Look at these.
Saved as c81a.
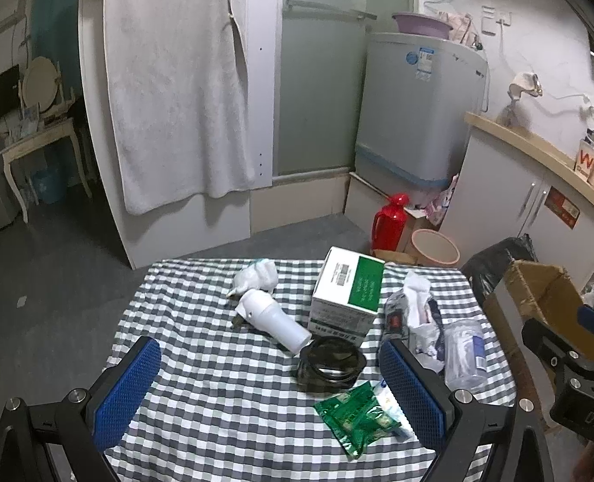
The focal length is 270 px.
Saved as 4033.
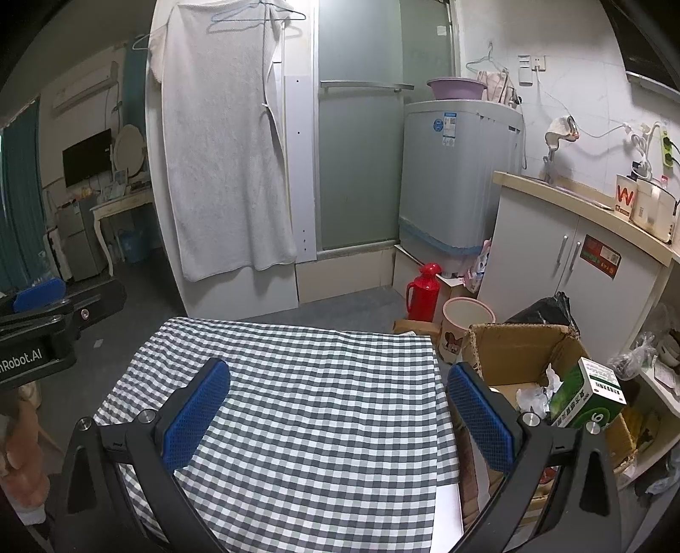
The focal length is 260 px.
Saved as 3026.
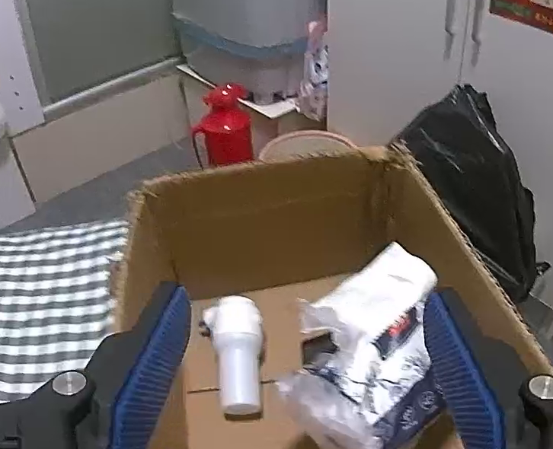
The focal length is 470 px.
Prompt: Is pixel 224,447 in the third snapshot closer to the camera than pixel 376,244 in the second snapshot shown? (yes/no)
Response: Yes.

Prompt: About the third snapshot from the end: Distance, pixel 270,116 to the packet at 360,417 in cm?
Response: 110 cm.

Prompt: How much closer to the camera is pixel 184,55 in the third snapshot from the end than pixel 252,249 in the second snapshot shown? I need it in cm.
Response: 45 cm.

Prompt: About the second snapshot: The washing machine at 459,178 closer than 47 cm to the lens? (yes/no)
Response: No.

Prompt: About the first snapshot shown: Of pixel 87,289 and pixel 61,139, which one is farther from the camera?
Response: Pixel 61,139.

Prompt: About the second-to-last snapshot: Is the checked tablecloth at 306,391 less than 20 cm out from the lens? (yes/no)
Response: No.

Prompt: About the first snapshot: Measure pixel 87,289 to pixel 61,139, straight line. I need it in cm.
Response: 166 cm.

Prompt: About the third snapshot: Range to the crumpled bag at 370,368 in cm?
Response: 23 cm.

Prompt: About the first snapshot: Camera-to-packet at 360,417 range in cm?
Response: 22 cm.

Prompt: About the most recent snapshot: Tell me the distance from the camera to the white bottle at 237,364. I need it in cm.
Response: 36 cm.

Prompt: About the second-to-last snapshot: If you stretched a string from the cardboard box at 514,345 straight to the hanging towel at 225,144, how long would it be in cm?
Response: 111 cm.

